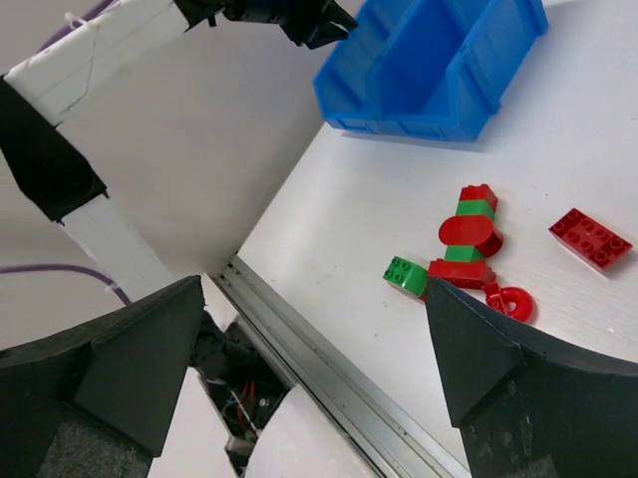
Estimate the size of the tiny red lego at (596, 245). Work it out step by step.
Real size ≈ 6.0 cm
Endpoints: (559, 221), (617, 259)
Apparent size = sqrt((617 - 559)^2 + (259 - 221)^2) = 69 px
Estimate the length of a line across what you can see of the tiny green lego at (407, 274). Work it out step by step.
Real size ≈ 3.2 cm
Endpoints: (401, 288), (413, 263)
Apparent size = sqrt((413 - 401)^2 + (288 - 263)^2) = 28 px
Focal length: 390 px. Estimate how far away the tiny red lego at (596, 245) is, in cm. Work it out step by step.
Distance from the camera = focal length * real size / apparent size = 390 * 6.0 / 69 = 33.9 cm
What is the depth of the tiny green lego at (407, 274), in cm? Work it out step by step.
Distance from the camera = focal length * real size / apparent size = 390 * 3.2 / 28 = 44.6 cm
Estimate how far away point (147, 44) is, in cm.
41.9
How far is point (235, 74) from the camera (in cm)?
74.5
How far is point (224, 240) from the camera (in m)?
0.827
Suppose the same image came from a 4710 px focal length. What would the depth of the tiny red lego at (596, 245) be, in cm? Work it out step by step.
Distance from the camera = focal length * real size / apparent size = 4710 * 6.0 / 69 = 409.6 cm
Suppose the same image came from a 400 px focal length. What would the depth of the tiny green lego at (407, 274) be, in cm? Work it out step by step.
Distance from the camera = focal length * real size / apparent size = 400 * 3.2 / 28 = 45.7 cm
